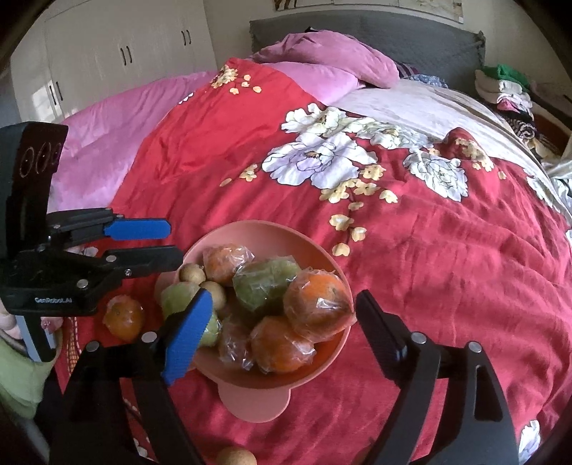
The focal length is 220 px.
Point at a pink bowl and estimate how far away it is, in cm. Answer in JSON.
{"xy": [250, 229], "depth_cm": 20.3}
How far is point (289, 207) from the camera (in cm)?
23.3
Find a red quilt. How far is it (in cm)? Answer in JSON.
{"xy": [429, 258], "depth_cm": 16.0}
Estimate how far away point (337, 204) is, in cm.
22.0
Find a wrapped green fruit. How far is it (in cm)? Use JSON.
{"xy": [260, 286], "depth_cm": 14.3}
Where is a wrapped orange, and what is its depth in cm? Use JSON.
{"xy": [317, 304], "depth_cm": 11.4}
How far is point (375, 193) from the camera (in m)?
0.214
